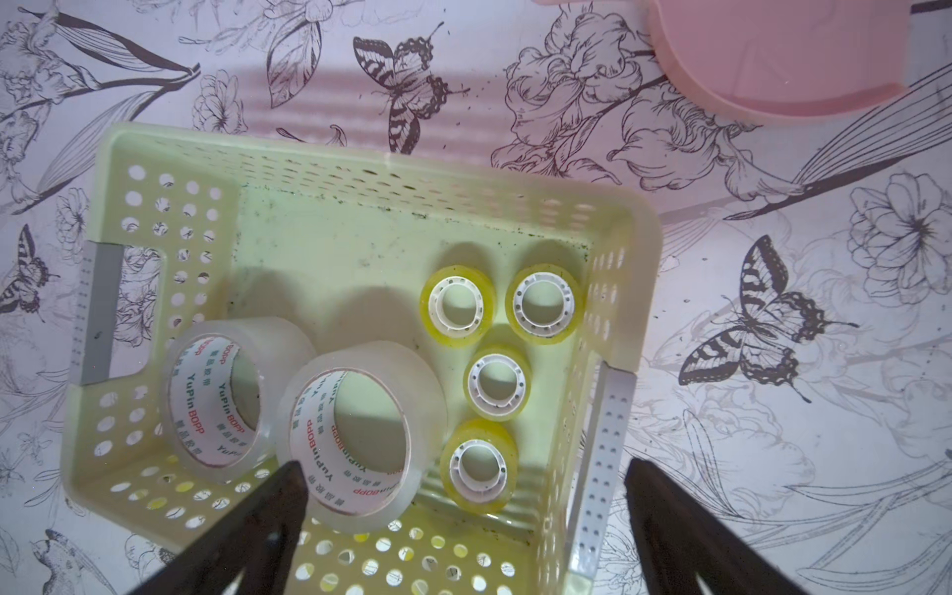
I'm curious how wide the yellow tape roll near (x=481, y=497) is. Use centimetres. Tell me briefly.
About 4.9 cm across.
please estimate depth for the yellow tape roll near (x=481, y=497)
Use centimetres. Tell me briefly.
21.1 cm or so.
